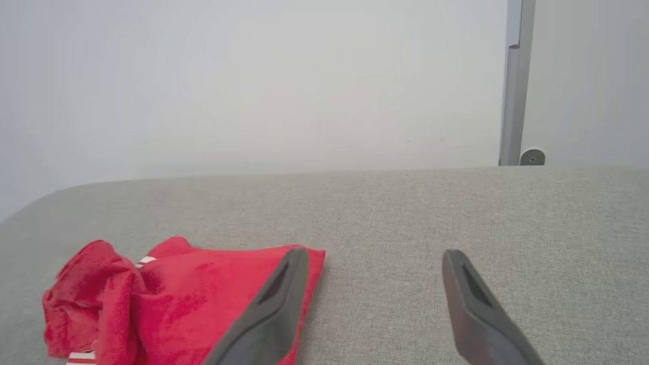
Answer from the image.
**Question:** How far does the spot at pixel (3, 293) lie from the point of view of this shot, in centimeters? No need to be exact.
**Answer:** 41

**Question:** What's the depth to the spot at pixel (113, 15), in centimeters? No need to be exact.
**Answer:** 68

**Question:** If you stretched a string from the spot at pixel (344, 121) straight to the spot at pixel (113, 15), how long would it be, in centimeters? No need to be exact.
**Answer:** 46

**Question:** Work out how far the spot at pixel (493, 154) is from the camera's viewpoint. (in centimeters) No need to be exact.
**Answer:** 60

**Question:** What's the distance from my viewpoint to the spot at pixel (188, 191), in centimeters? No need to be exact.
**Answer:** 52

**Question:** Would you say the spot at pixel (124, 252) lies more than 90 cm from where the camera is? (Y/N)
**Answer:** N.

